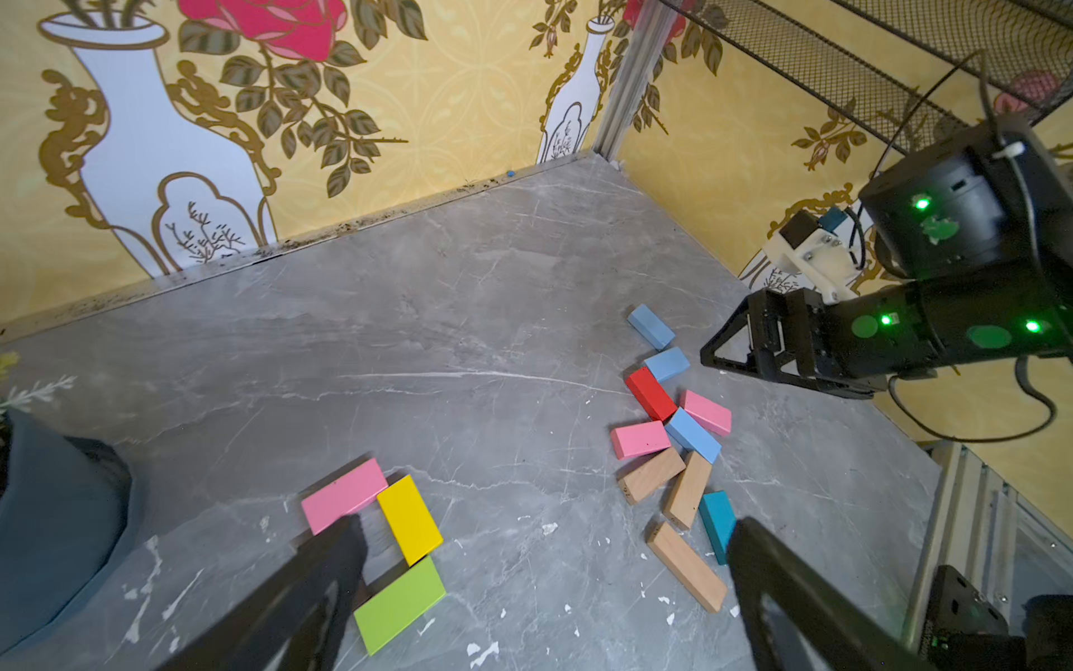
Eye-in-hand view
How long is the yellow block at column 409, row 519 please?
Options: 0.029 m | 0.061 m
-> 0.061 m
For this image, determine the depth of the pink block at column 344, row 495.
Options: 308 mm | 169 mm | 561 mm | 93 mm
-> 308 mm
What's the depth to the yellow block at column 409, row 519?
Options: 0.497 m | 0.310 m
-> 0.310 m
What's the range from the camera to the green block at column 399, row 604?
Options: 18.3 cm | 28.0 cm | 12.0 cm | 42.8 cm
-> 28.0 cm
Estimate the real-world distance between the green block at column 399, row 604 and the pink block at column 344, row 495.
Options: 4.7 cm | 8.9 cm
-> 8.9 cm
